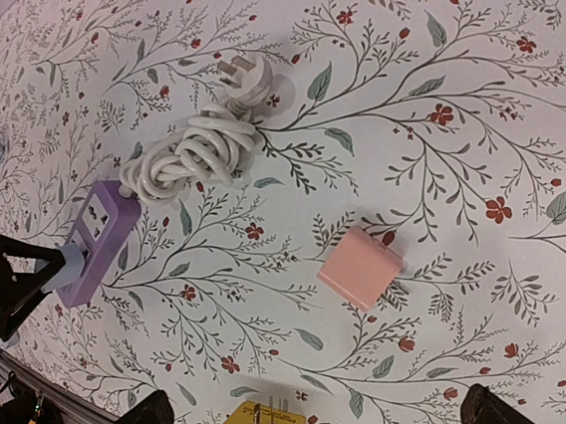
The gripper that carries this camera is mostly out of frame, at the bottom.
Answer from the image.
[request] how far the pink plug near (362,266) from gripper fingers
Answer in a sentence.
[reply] The gap is 0.128 metres.
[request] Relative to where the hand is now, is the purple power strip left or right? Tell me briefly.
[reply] From what I can see, left.
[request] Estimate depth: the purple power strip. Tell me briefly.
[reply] Estimated at 0.273 metres.
